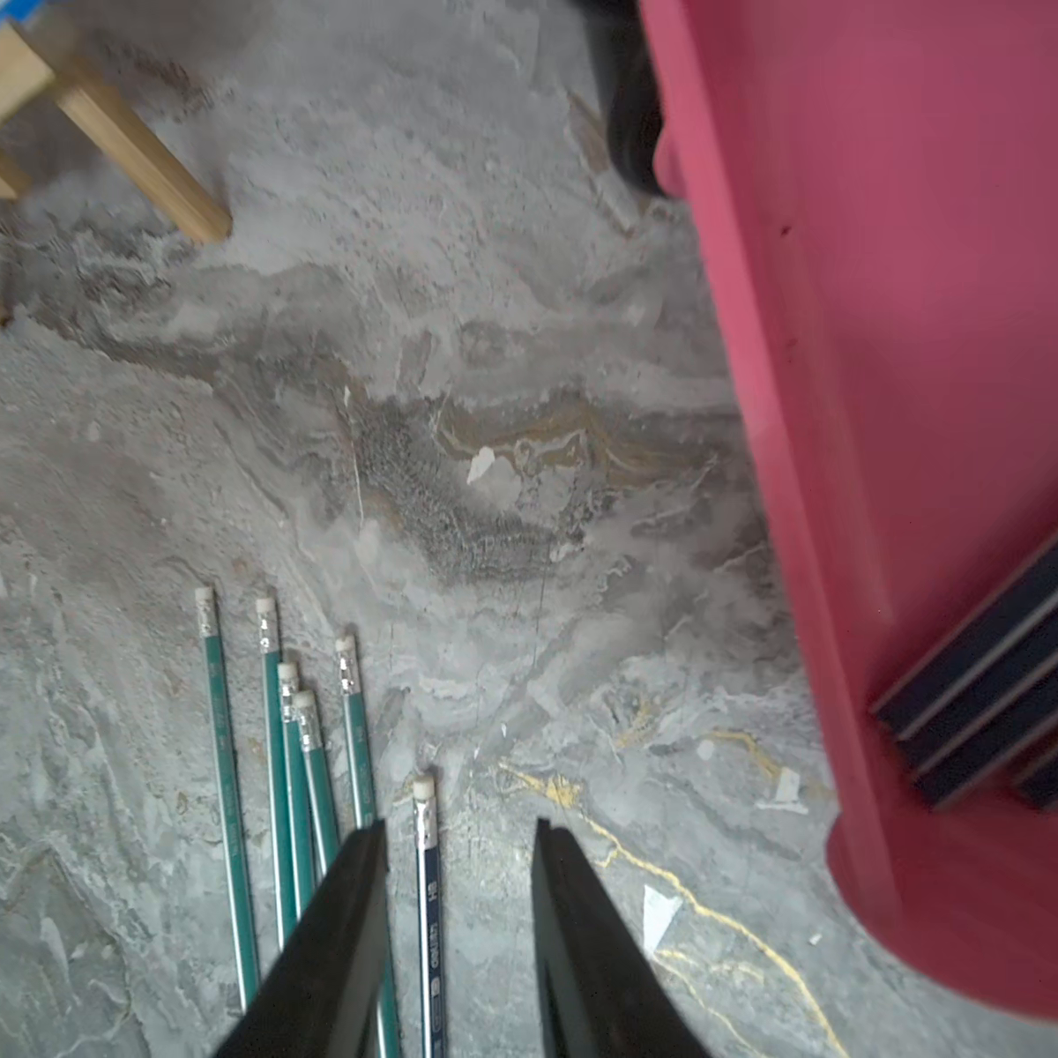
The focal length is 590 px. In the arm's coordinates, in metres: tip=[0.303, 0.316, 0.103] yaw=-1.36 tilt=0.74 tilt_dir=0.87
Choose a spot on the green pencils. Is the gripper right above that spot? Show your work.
Green pencils: pixel (295, 787)
Going straight down, the gripper lands at: (618, 736)
Gap right in the picture ≈ -0.119 m
Gap up in the picture ≈ -0.030 m
Picture right, in the arm's axes = (cos(yaw), sin(yaw)) = (cos(-1.36), sin(-1.36)) = (0.209, -0.978)
Picture up, in the arm's axes = (-sin(yaw), cos(yaw)) = (0.978, 0.209)
Move = gap right × picture right + gap up × picture up = -0.119 × (0.209, -0.978) + (-0.030) × (0.978, 0.209) = (-0.054, 0.110) m
Goal = tip + move = (0.303, 0.316) + (-0.054, 0.110) = (0.249, 0.426) m
Distance to move = √((-0.054)² + 0.110²) = 0.123 m
Lined up (within 0.02 m)? 0.123 ≥ 0.02, so no
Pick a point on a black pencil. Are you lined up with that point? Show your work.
Black pencil: pixel (428, 904)
Going straight down, the gripper lands at: (618, 736)
Gap right in the picture ≈ -0.064 m
Gap up in the picture ≈ -0.058 m
Picture right, in the arm's axes = (cos(yaw), sin(yaw)) = (cos(-1.36), sin(-1.36)) = (0.209, -0.978)
Picture up, in the arm's axes = (-sin(yaw), cos(yaw)) = (0.978, 0.209)
Move = gap right × picture right + gap up × picture up = -0.064 × (0.209, -0.978) + (-0.058) × (0.978, 0.209) = (-0.070, 0.050) m
Goal = tip + move = (0.303, 0.316) + (-0.070, 0.050) = (0.233, 0.366) m
Distance to move = √((-0.070)² + 0.050²) = 0.086 m
Lined up (within 0.02 m)? 0.086 ≥ 0.02, so no
